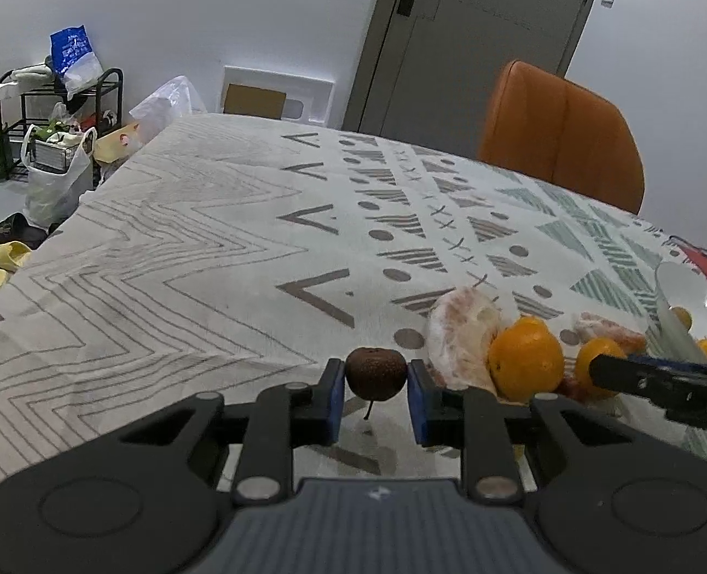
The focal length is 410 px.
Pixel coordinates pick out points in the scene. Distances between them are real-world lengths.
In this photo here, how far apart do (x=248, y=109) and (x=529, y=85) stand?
3.861 feet

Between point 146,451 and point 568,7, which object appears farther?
point 568,7

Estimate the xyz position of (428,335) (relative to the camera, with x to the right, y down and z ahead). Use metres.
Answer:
(0.040, 0.026, 0.214)

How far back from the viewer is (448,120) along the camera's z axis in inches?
63.49

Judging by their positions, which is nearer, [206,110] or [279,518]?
[279,518]

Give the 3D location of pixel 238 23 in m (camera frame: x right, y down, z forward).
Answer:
(-0.466, -1.021, 1.306)

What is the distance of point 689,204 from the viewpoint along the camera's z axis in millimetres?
857

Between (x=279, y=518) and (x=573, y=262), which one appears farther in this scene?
(x=573, y=262)

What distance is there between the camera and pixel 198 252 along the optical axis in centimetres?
23.2

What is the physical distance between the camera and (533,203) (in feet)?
1.406

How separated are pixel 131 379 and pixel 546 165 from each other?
2.730 ft

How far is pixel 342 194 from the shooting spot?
0.330 meters

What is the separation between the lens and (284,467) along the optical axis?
0.068 meters

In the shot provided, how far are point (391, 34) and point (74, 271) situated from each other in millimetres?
1567

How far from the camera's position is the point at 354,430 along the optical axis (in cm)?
17.1

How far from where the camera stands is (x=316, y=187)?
331mm

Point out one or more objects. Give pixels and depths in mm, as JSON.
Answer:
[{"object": "small brown shrivelled fruit", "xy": [376, 374], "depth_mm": 140}]

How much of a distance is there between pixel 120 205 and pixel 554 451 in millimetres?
288
